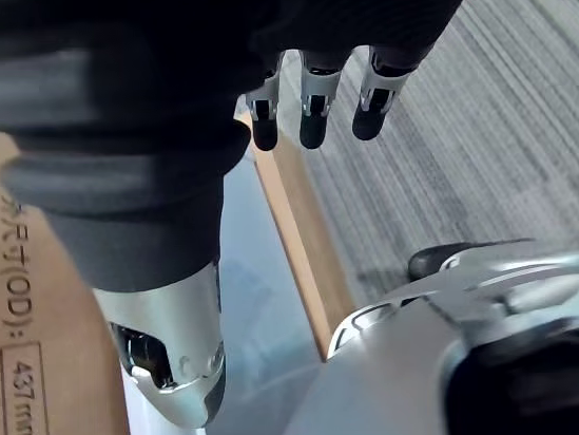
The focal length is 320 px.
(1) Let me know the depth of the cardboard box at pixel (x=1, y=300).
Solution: 0.116 meters
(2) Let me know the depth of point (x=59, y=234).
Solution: 0.068 meters
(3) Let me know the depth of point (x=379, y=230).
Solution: 0.594 meters
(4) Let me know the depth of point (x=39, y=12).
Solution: 0.040 meters
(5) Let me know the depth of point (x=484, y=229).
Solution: 0.536 meters
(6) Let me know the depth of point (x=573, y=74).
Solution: 0.521 meters
